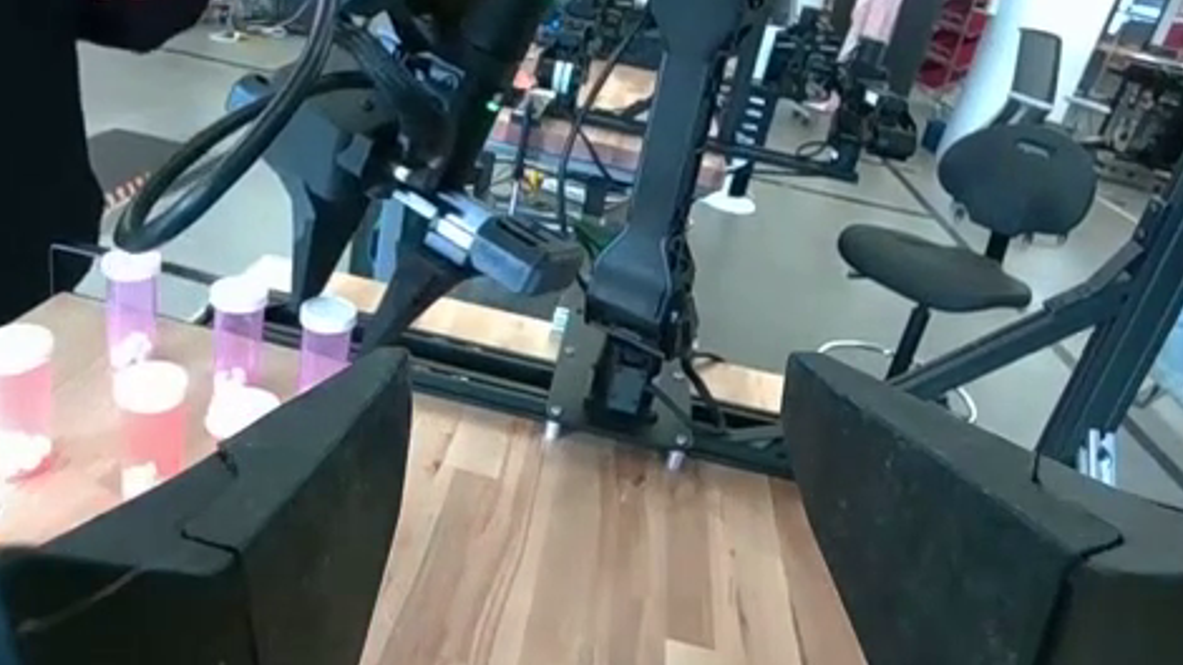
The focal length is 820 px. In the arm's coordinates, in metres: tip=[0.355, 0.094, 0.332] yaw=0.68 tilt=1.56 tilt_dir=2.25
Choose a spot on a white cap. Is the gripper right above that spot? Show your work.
White cap: at (11, 346)
Where the gripper would land: below the image
Gap right in the image ≈ -0.207 m
Gap up in the image ≈ 0.198 m
Image right, in the arm's axes = (cos(yaw), sin(yaw)) = (cos(0.68), sin(0.68)) = (0.778, 0.629)
Image up, in the arm's axes = (-sin(yaw), cos(yaw)) = (-0.629, 0.778)
Move = gap right × image right + gap up × image up = -0.207 × (0.778, 0.629) + 0.198 × (-0.629, 0.778) = (-0.286, 0.024) m
Target = tip + move = (0.355, 0.094) + (-0.286, 0.024) = (0.069, 0.118) m
Length of the move = √((-0.286)² + 0.024²) = 0.287 m
Lined up (within 0.02 m)? 0.287 ≥ 0.02, so no
